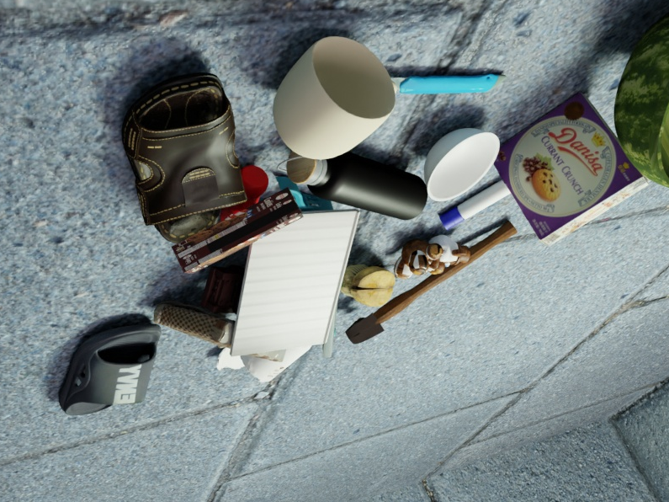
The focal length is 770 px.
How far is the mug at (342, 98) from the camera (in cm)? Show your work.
Edges: (375, 56), (286, 145)
Real span across the view: about 12.4 cm
Span in the image = sqrt((375 - 286)^2 + (145 - 56)^2) = 126 px
Depth = focal length * real span / span in the image = 770 * 12.4 / 126 = 75.8 cm
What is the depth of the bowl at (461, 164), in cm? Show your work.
Edges: (428, 197), (495, 135)
Real span across the view: about 11.6 cm
Span in the image = sqrt((495 - 428)^2 + (197 - 135)^2) = 91 px
Depth = focal length * real span / span in the image = 770 * 11.6 / 91 = 98.2 cm
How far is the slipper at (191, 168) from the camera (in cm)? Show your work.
Edges: (165, 82), (205, 228)
Real span across the view: about 15.3 cm
Span in the image = sqrt((205 - 165)^2 + (228 - 82)^2) = 151 px
Depth = focal length * real span / span in the image = 770 * 15.3 / 151 = 78.0 cm
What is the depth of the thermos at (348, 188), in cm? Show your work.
Edges: (287, 162), (426, 199)
Real span across the view: about 17.1 cm
Span in the image = sqrt((426 - 287)^2 + (199 - 162)^2) = 144 px
Depth = focal length * real span / span in the image = 770 * 17.1 / 144 = 91.4 cm
